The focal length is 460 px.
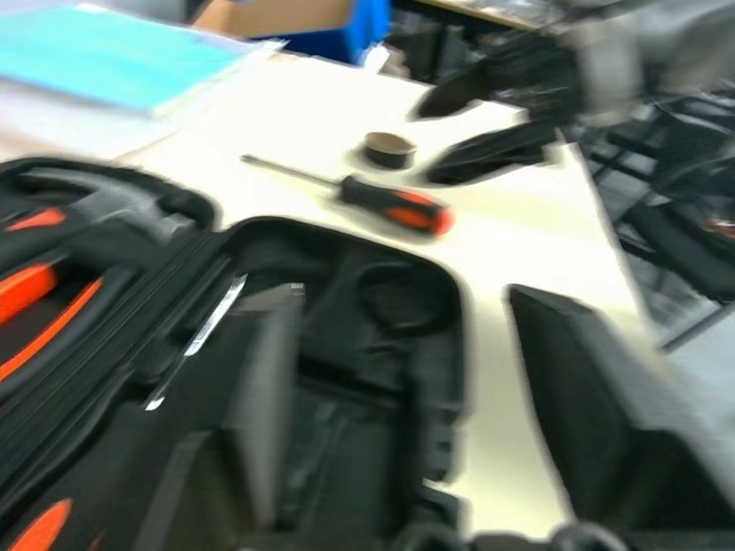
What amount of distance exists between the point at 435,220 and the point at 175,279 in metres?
0.19

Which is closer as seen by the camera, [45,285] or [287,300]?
[287,300]

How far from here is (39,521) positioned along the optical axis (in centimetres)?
12.2

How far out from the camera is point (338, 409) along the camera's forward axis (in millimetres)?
186

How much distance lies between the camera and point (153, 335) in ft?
0.58

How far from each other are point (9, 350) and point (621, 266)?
38.5 cm

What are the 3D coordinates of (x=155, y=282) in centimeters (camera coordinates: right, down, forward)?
(-9.1, 0.3, 19.5)

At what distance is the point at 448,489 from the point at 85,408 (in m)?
0.13

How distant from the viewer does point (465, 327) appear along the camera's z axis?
0.22 metres

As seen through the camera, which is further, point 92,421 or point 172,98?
point 172,98

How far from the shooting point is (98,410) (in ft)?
0.49

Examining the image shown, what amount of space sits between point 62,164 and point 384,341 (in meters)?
0.22

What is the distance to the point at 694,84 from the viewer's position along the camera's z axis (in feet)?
0.83

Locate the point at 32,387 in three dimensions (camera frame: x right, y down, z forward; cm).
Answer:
(-11.5, 3.8, 15.3)

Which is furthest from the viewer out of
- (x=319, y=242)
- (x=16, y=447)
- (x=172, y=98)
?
(x=172, y=98)

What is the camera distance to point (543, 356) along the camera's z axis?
8.5cm

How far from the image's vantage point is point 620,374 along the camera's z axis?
6.7cm

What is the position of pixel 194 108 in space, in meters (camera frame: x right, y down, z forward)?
(-0.156, -0.153, 0.407)

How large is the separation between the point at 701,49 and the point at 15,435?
0.35m

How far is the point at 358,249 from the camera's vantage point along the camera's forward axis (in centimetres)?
26.2

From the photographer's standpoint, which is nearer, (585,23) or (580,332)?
(580,332)

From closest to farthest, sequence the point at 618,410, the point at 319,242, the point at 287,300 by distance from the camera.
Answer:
1. the point at 618,410
2. the point at 287,300
3. the point at 319,242
